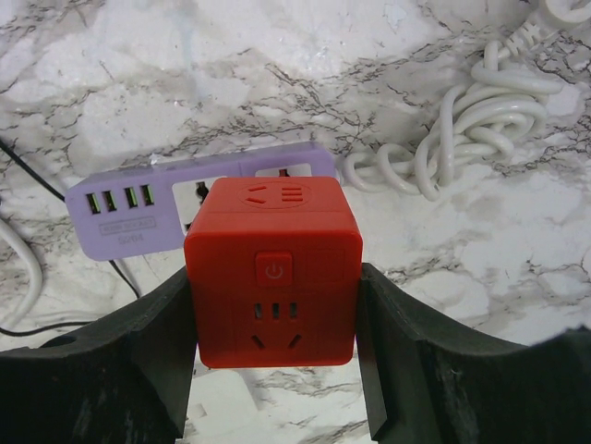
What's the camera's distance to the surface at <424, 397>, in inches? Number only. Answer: 2.6
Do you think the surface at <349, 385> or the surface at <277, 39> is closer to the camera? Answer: surface at <277, 39>
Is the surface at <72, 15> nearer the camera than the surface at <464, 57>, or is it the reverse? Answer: surface at <72, 15>
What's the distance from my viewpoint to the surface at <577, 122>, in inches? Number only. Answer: 10.6
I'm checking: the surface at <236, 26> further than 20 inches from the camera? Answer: No
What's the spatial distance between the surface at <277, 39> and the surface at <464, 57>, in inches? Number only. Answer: 4.9
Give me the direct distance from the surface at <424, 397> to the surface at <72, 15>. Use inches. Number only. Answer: 9.9
